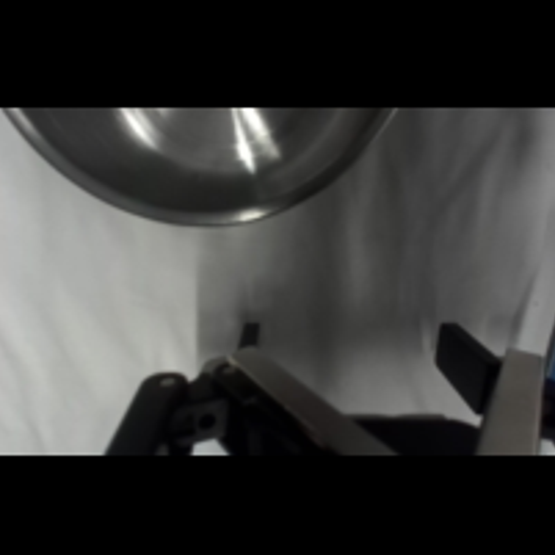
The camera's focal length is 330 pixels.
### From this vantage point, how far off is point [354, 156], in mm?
I'd estimate 98 mm.

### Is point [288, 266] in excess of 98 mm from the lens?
yes

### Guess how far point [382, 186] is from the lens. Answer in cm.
Somewhere near 14.6 cm.

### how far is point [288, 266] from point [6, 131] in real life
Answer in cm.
Close to 13.5 cm.

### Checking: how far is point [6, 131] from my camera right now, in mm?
Roughly 148 mm.

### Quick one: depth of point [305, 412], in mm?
Roughly 80 mm.

